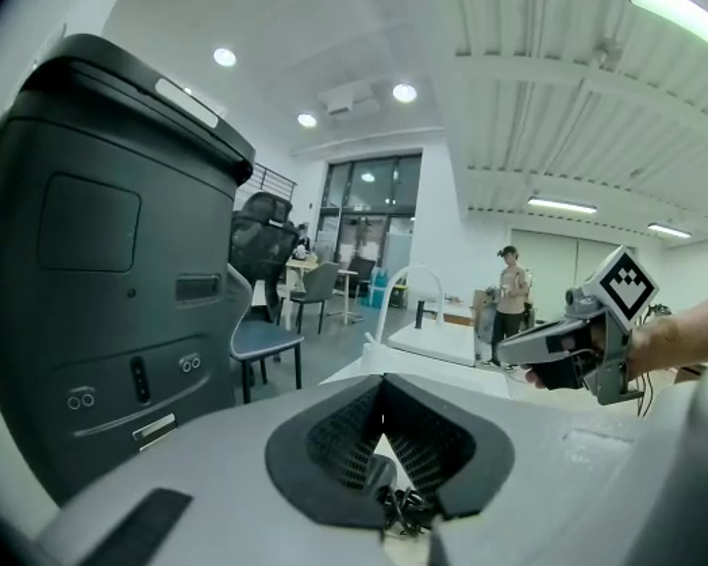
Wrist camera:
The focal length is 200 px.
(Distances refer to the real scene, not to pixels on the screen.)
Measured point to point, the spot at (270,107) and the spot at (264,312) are 6.09 meters apart.
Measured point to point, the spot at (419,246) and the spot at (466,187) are 1.86 meters apart.
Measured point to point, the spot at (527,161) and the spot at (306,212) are 5.74 meters apart.
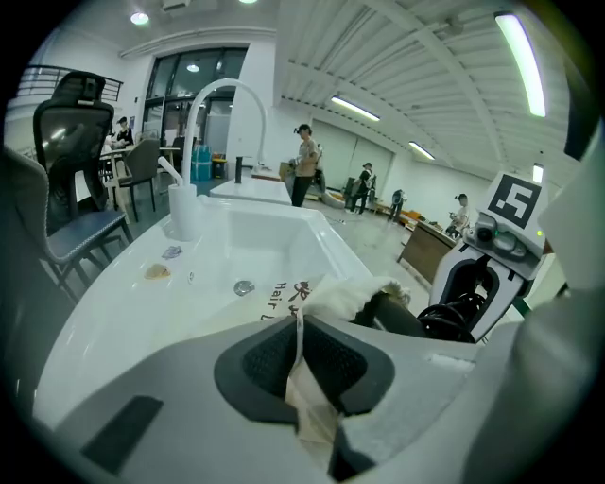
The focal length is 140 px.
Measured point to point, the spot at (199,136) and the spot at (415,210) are 7.32 meters apart.
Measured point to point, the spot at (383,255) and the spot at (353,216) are 1.75 meters apart.
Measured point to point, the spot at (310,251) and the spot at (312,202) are 3.74 meters apart.
